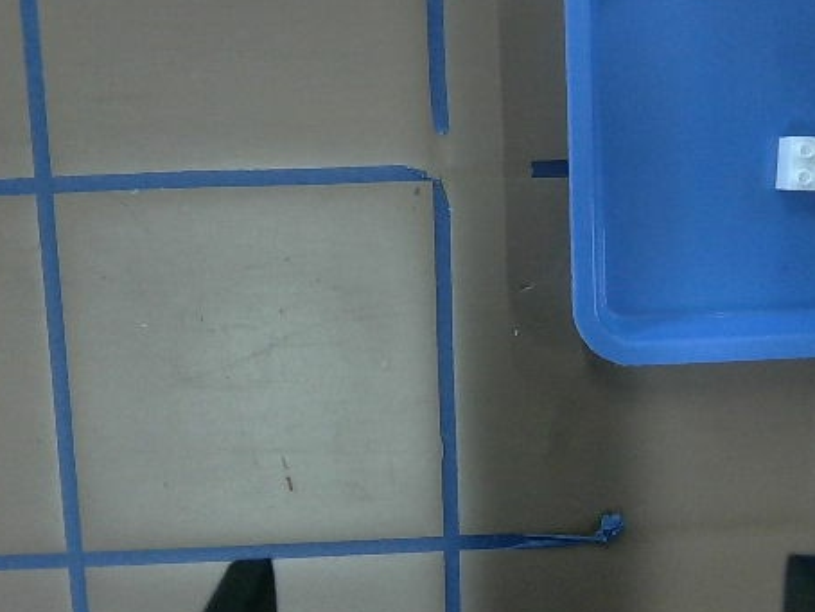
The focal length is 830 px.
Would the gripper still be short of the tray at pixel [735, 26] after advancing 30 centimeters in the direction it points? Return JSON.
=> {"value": true}
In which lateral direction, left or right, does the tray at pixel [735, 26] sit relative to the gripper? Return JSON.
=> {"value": "right"}
